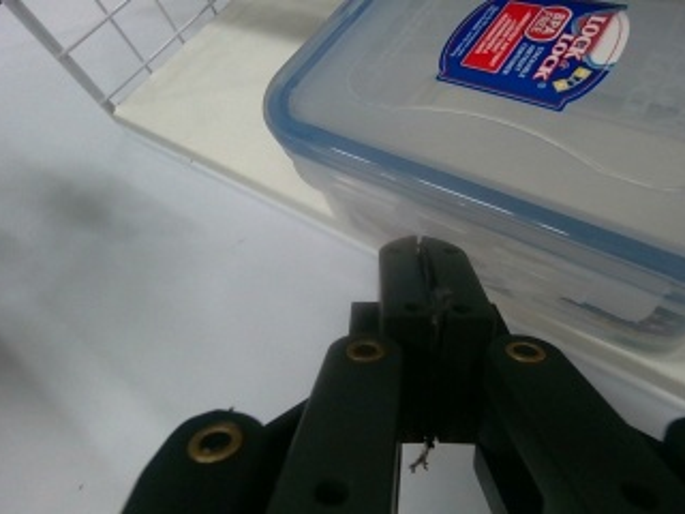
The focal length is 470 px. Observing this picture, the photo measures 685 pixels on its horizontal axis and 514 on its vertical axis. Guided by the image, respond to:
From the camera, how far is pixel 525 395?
0.063m

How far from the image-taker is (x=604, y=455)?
5.2 cm

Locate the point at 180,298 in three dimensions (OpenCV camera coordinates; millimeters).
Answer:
(-61, 16, 181)

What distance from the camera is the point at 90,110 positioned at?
26.8cm

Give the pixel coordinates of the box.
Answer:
[561,138]

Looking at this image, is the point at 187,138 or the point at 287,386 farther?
the point at 187,138

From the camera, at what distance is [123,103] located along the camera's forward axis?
9.34 inches

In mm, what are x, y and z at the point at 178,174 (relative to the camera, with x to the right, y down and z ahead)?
(-75, -38, 219)

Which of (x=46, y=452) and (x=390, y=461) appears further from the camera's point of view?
(x=46, y=452)

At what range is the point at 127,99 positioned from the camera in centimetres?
23.7

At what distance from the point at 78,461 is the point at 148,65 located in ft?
0.685

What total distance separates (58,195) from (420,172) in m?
0.203

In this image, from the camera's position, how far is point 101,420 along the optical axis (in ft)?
0.535

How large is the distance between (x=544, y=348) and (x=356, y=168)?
0.059 meters

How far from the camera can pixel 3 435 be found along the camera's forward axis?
17.0 centimetres

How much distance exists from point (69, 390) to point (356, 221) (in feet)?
0.395

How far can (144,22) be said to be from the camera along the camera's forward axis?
0.302 metres

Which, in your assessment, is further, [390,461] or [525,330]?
[525,330]
